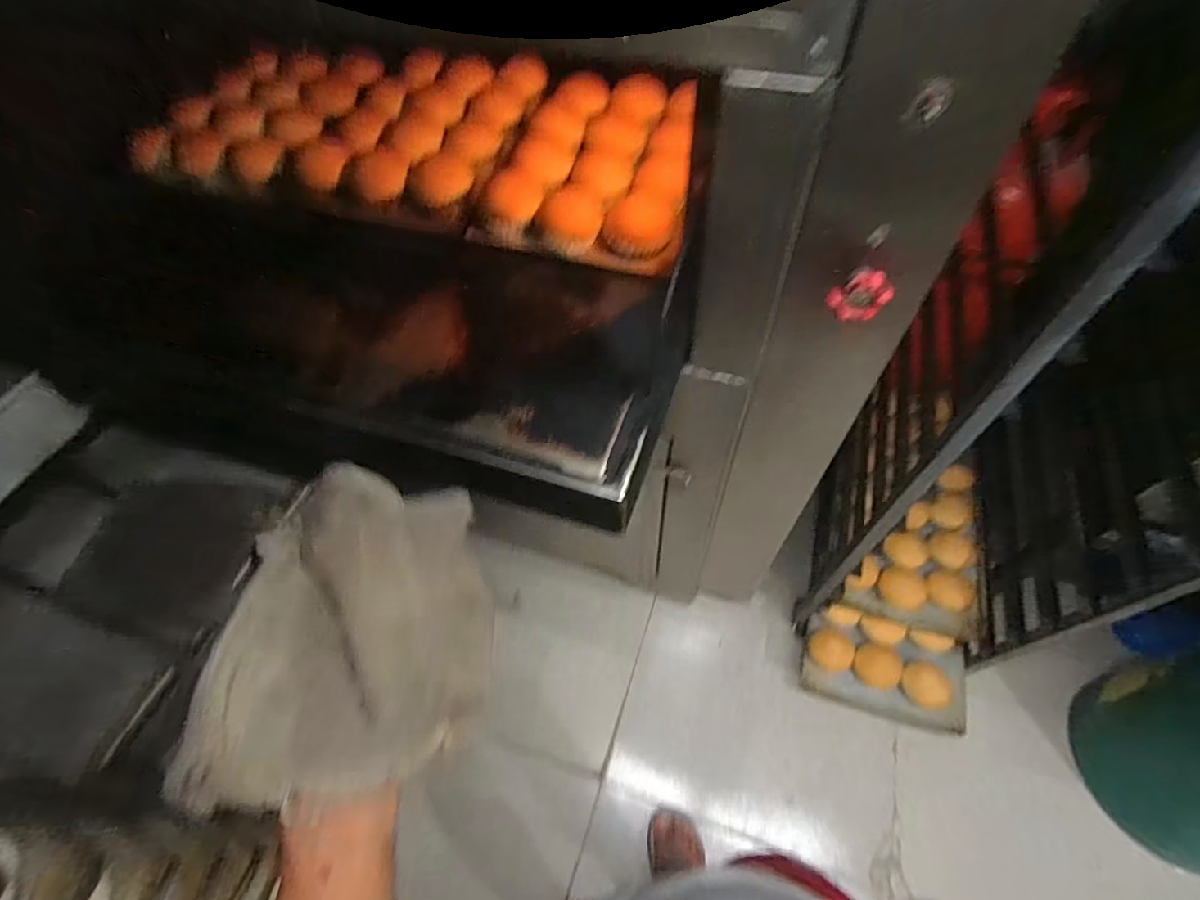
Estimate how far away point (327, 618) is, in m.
0.297
